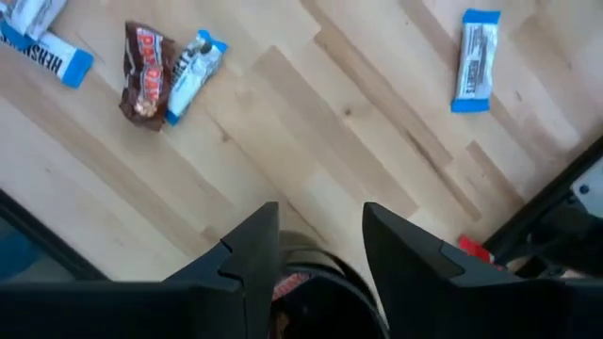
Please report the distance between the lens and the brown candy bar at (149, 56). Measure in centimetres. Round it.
around 25 centimetres

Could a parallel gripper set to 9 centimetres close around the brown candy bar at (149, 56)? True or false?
true

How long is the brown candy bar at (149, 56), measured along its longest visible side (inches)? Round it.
around 3 inches

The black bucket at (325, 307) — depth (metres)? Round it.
around 0.31 metres

